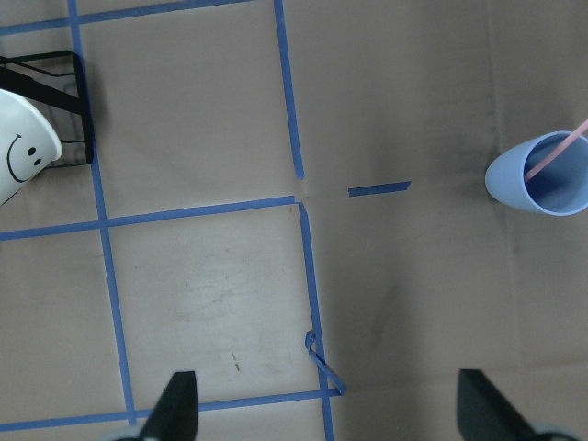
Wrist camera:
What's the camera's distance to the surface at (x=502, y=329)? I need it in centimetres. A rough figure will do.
Somewhere near 51 centimetres.
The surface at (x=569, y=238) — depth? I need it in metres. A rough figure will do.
It's 0.50 metres away.
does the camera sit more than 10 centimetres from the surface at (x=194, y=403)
yes
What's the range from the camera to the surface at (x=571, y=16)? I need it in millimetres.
Roughly 484 millimetres.
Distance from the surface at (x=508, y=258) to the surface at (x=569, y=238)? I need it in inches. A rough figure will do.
~3 inches
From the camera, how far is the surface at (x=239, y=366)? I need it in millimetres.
Looks like 518 millimetres.
